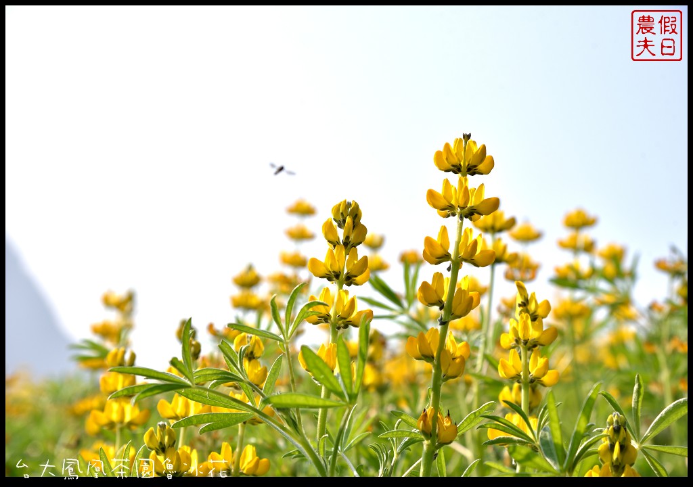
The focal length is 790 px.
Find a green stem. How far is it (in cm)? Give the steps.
Position in the image: (439, 351)
Edge pixels: (425, 476), (460, 220)
Span in pixels = √((460 − 425)² + (476 − 220)²) = 258 px
Real span ≈ 12.3 cm
Depth = focal length × real span ÷ span in pixels = 790 × 12.3 ÷ 258 = 37.7 cm
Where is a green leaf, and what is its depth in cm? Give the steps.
Position in the image: (580, 428)
Edge pixels: (566, 470), (597, 383)
Span in pixels = √((597 − 566)² + (470 − 383)²) = 92 px
Real span ≈ 4.3 cm
Depth = focal length × real span ÷ span in pixels = 790 × 4.3 ÷ 92 = 36.9 cm
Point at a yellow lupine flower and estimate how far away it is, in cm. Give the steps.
Position in the image: (461, 201)
Edge pixels: (426, 196), (497, 205)
Span in pixels = √((497 − 426)² + (205 − 196)²) = 72 px
Real span ≈ 3.6 cm
Depth = focal length × real span ÷ span in pixels = 790 × 3.6 ÷ 72 = 39.5 cm
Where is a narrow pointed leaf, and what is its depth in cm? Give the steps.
Position in the image: (637, 404)
Edge pixels: (636, 437), (638, 373)
Span in pixels = √((638 − 636)² + (437 − 373)²) = 64 px
Real span ≈ 3.2 cm
Depth = focal length × real span ÷ span in pixels = 790 × 3.2 ÷ 64 = 39.5 cm
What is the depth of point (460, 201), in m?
0.393
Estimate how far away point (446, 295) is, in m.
0.384
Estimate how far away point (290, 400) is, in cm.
33.5
